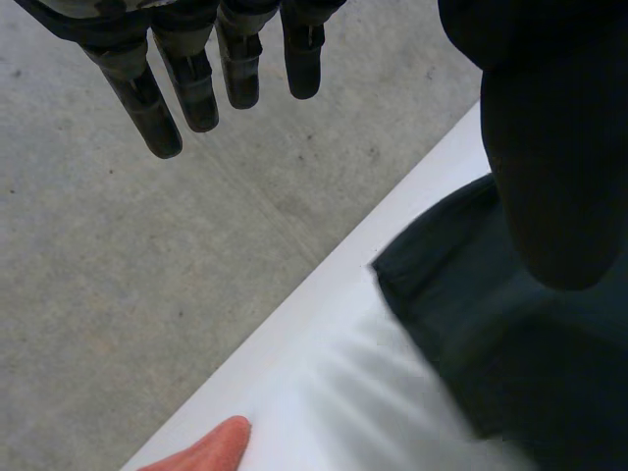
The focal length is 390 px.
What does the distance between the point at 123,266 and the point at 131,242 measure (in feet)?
0.118

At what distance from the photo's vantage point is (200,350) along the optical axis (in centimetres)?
58.5

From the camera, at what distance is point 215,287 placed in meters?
0.596

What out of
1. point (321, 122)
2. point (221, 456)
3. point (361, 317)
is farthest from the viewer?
point (321, 122)

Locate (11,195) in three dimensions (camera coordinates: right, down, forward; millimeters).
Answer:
(-406, -58, 510)

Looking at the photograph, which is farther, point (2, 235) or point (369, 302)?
point (2, 235)

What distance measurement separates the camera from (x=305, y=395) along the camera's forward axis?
328mm

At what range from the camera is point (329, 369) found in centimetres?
33.6

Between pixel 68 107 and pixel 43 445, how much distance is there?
0.465 meters

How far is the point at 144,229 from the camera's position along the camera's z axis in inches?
22.21

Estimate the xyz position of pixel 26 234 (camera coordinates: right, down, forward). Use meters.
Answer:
(-0.389, -0.006, 0.514)

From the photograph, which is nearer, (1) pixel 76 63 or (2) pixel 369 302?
(2) pixel 369 302

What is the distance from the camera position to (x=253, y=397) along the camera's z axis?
15.80 inches

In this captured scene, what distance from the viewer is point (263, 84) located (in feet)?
2.066

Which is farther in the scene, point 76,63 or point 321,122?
point 321,122

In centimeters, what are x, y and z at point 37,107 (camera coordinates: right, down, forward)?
(-38.0, -18.0, 52.3)

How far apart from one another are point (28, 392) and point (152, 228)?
269 millimetres

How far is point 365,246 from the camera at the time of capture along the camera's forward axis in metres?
0.539

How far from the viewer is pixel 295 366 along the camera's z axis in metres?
0.390

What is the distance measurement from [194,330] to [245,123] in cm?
33.4

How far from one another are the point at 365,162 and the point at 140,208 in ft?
1.243

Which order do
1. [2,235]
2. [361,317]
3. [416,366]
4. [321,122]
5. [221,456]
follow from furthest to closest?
[321,122]
[2,235]
[361,317]
[221,456]
[416,366]

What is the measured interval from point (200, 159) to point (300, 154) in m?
0.163
